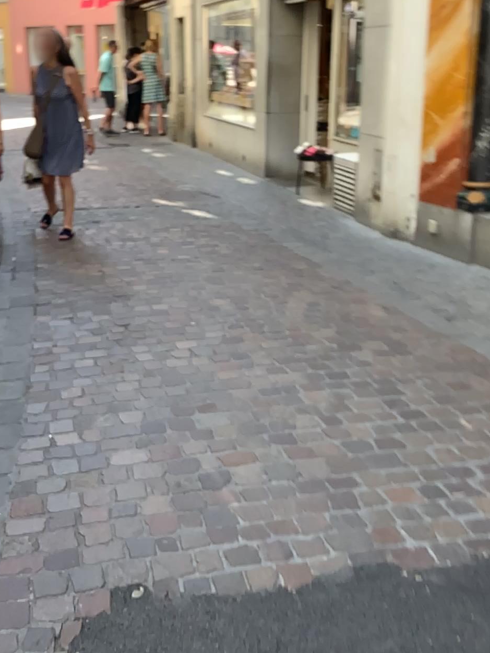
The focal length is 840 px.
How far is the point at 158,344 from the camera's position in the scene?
419 cm

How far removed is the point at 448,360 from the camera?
13.4 feet

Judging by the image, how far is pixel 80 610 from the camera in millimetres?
2210

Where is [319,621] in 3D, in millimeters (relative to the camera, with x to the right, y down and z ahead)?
(183, 735, 2171)

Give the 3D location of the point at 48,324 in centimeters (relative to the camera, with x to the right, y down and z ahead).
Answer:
(-106, -1, 450)

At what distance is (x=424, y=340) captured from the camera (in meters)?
4.35

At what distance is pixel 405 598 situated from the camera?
7.43ft

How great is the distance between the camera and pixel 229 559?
243 cm

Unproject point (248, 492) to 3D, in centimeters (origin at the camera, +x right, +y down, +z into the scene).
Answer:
(1, 54, 278)

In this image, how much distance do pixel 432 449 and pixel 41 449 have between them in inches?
56.0

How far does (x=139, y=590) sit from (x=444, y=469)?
47.4 inches

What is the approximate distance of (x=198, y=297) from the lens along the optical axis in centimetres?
497

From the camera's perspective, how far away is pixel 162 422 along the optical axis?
3301 millimetres

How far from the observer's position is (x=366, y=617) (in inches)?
86.0
